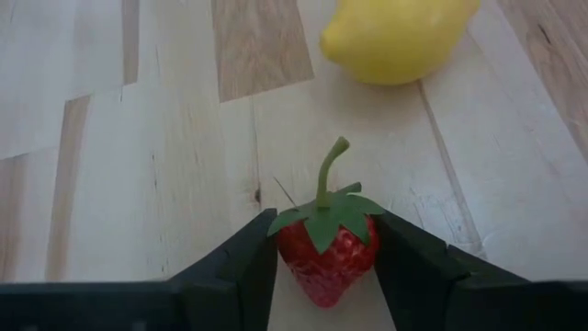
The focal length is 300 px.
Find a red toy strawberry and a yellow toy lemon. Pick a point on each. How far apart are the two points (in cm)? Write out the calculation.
Red toy strawberry: at (327, 240), depth ~ 8.6 cm
Yellow toy lemon: at (389, 38), depth ~ 9.8 cm
Gap across the image ~ 6.7 cm
Depth gap = 9.8 - 8.6 = 1.2 cm
Distance = sqrt(gap across the image**2 + depth gap**2) = sqrt(6.7**2 + 1.2**2) = 6.8 cm
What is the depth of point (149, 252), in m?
0.125
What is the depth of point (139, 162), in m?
0.141
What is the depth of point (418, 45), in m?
0.100
